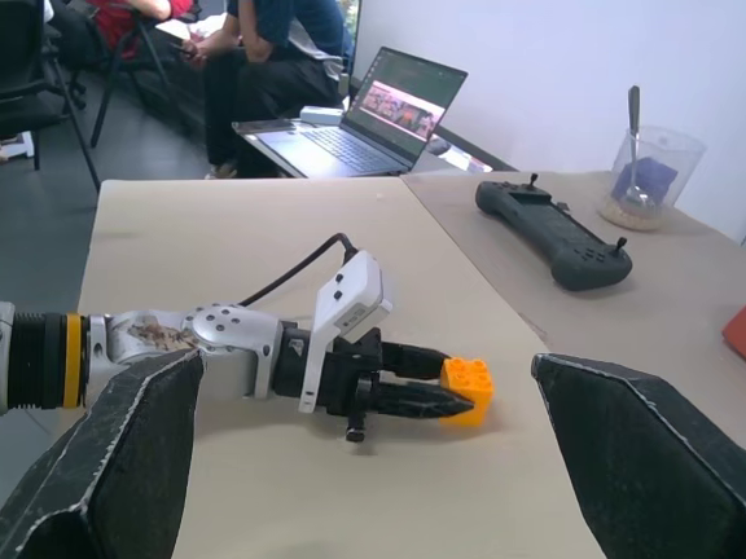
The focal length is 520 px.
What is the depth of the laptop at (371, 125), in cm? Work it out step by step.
Real span ≈ 38.1 cm
Endpoints: (302, 174), (453, 69)
Span in pixels = √((453 - 302)² + (174 - 69)²) = 184 px
Depth = focal length × real span / span in pixels = 520 × 38.1 / 184 = 107.7 cm
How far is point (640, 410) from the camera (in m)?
0.072
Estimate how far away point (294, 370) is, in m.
0.328
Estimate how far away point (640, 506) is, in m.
0.072
